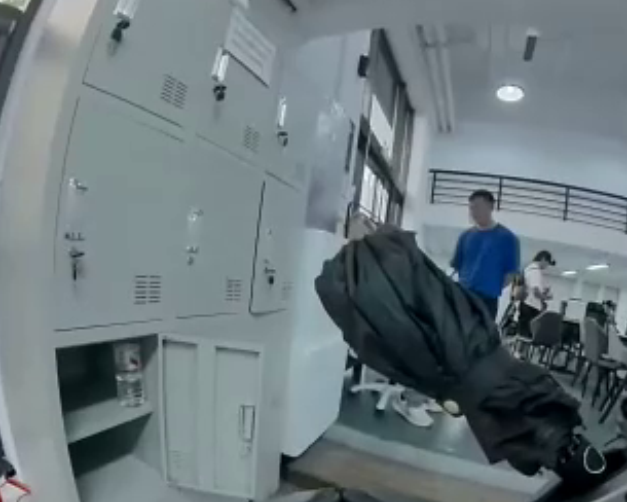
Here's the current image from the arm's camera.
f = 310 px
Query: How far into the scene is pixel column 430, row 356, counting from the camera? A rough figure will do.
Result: I'd say 19 cm.
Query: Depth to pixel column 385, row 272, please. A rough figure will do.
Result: Roughly 21 cm from the viewpoint.
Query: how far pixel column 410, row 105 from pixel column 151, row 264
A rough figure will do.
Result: Estimated: 675 cm.
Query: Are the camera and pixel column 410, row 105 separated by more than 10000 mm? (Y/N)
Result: N.
